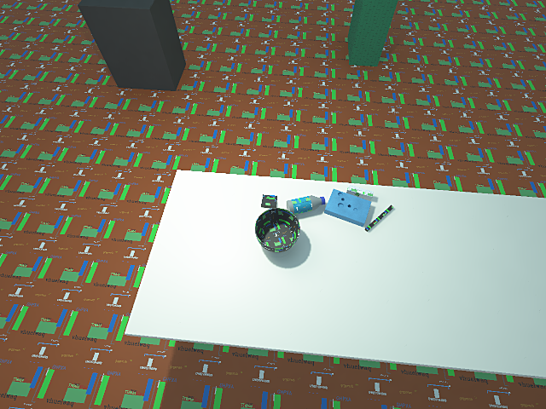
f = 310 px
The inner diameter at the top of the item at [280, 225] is 14.7 cm.
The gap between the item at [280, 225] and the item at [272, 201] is 5.1 cm.
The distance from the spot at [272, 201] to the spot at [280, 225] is 10.1 cm.
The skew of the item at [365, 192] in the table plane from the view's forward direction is 70 deg.
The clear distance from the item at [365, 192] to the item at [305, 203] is 9.9 cm.
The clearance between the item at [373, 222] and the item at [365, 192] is 6.4 cm.
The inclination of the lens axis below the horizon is 58 deg.
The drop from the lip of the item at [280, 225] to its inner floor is 7.4 cm.
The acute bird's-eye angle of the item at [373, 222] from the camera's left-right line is 41 deg.
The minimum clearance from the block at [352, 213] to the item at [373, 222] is 1.0 cm.
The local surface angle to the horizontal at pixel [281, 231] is 0 deg.
